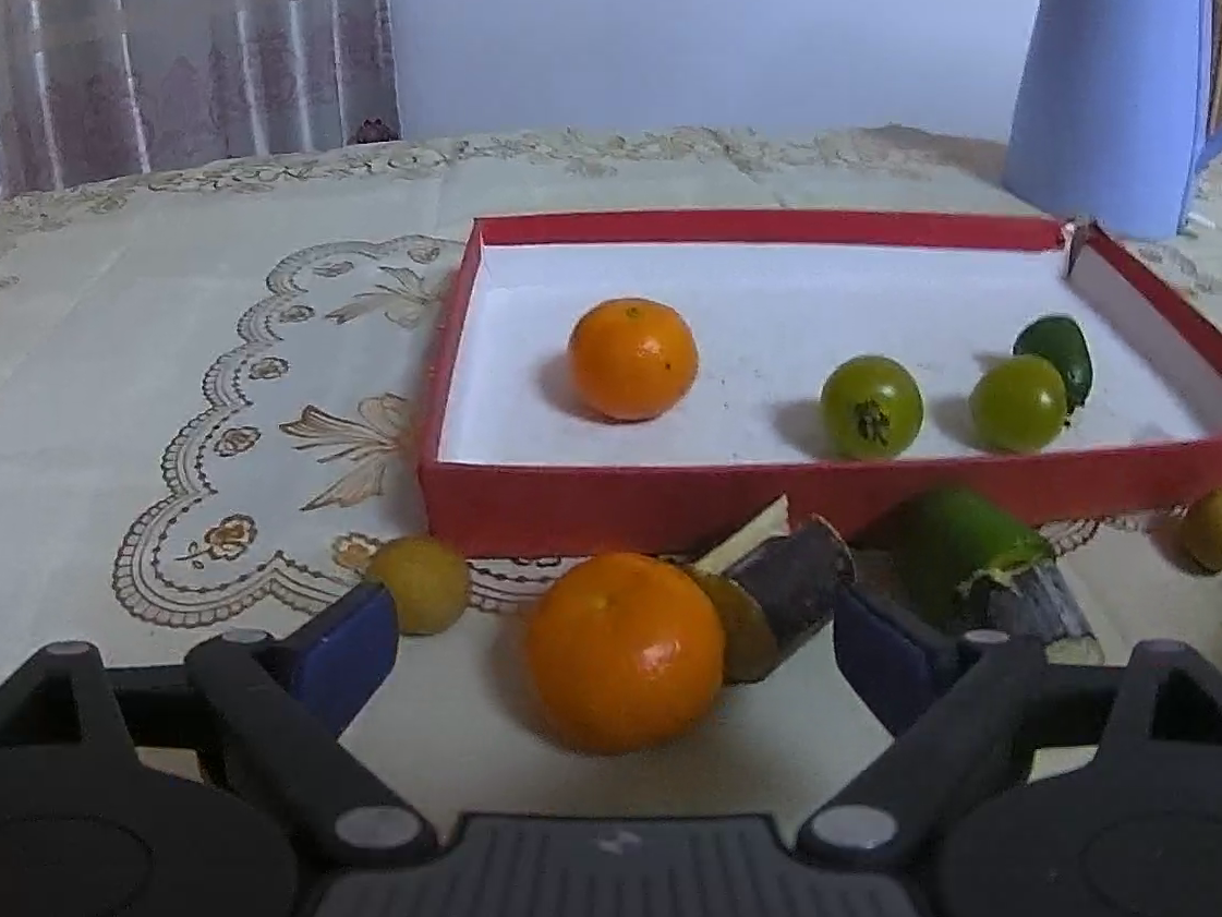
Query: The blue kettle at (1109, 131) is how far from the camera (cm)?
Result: about 46.3cm
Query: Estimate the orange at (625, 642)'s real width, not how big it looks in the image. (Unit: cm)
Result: about 4.1cm
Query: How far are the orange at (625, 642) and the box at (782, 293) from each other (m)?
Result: about 0.238m
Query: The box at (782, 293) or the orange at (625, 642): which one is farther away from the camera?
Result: the box
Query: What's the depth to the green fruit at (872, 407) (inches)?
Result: about 9.5in
